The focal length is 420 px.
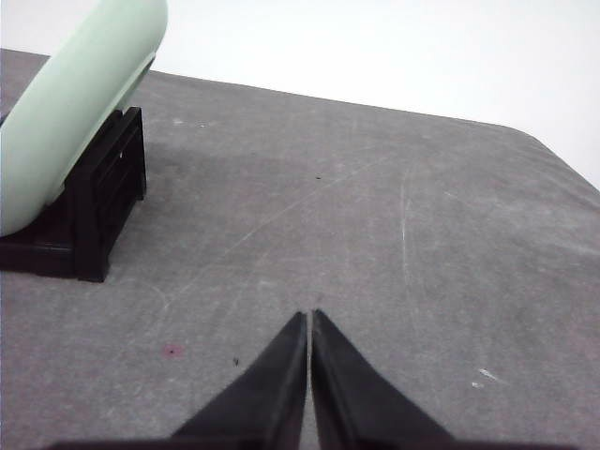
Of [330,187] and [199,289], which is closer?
[199,289]

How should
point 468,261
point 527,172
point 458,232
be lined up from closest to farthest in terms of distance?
point 468,261, point 458,232, point 527,172

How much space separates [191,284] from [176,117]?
30.3cm

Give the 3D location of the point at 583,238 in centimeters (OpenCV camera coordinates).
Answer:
(28.4, 1.5, 43.9)

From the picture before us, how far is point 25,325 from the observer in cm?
24.3

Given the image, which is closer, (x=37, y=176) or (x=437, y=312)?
(x=37, y=176)

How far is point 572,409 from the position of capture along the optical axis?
10.11 inches

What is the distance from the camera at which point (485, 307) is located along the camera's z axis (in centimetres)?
32.2

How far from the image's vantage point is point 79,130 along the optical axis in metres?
0.211

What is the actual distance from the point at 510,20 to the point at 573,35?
101mm

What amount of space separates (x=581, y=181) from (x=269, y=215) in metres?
0.452

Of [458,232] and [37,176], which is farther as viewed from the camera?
[458,232]

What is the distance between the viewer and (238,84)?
680 millimetres

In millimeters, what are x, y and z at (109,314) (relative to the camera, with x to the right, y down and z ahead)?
(-121, 55, 259)

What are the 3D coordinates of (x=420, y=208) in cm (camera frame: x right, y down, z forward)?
(11.5, -1.6, 43.5)

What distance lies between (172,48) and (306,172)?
348 millimetres

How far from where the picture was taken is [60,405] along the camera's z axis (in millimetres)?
208

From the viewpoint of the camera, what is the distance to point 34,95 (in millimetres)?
187

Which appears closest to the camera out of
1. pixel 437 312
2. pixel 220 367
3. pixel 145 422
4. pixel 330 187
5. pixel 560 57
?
pixel 145 422

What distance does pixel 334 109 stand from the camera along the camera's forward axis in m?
0.660

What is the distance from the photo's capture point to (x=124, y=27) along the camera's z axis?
21.3 centimetres

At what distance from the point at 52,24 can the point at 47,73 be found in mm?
558

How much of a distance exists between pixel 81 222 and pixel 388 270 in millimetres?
222
